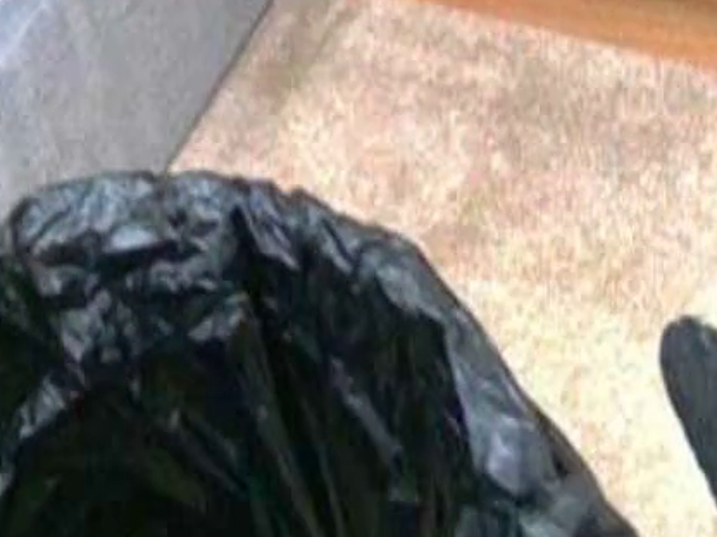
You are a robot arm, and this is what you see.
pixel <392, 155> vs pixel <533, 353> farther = pixel <392, 155>
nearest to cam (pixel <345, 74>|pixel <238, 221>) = pixel <238, 221>
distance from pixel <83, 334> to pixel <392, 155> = 43 cm
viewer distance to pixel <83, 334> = 29 cm
